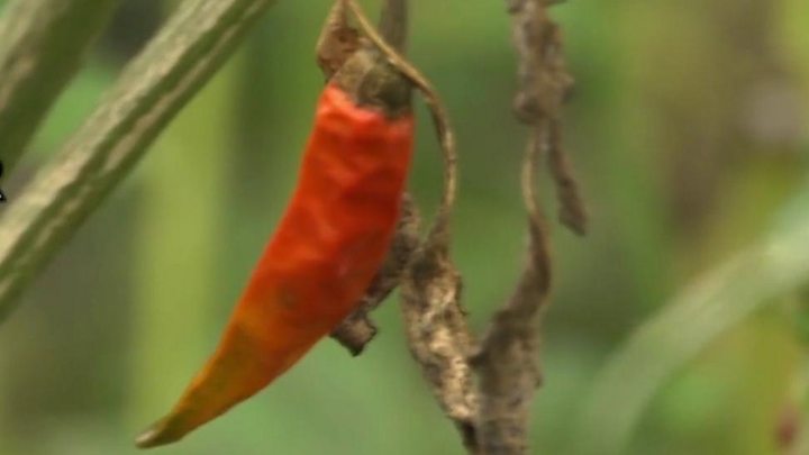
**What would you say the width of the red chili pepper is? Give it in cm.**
1.3

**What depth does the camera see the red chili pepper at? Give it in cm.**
28.2

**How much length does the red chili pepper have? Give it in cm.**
5.0

